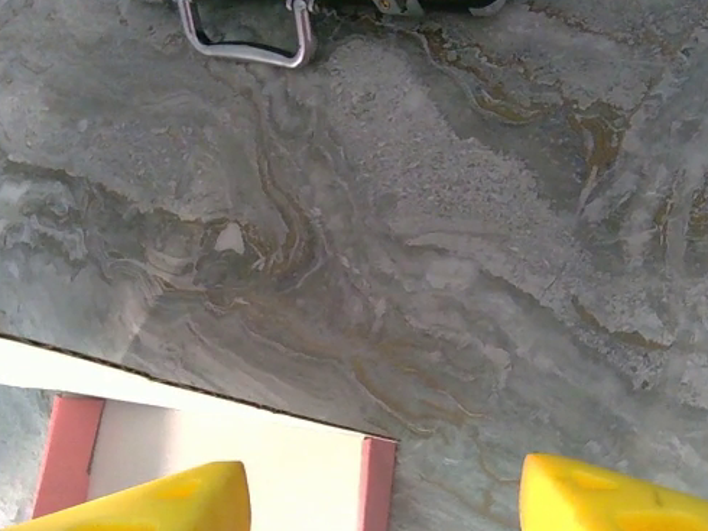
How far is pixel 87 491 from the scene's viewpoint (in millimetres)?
332

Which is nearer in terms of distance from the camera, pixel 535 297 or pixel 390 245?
pixel 535 297

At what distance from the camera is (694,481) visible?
19.3 cm

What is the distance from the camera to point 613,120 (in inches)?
9.27

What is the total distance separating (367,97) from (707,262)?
0.18 m

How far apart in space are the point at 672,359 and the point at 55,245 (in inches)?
15.13

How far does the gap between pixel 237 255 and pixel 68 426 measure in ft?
0.45

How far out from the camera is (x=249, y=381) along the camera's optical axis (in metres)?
0.30

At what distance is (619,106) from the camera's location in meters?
0.23

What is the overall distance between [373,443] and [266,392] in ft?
0.26

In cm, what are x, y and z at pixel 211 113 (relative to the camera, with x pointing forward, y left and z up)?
(35.5, 8.8, 9.4)

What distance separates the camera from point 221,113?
35.1 centimetres

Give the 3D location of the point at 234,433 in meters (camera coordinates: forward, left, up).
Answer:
(0.292, 0.061, -0.086)

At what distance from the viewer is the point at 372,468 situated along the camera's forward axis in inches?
8.92

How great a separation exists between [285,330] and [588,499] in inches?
9.03

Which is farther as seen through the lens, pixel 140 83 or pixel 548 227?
pixel 140 83

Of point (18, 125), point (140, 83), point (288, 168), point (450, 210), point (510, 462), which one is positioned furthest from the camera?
point (18, 125)

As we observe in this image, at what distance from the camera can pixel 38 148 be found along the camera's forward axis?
438 mm

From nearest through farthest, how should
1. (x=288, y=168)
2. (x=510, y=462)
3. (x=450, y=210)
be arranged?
(x=510, y=462) < (x=450, y=210) < (x=288, y=168)

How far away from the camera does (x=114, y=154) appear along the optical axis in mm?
392

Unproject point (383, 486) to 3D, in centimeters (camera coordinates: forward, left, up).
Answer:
(23.6, -1.3, -9.3)

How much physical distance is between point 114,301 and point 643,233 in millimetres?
301
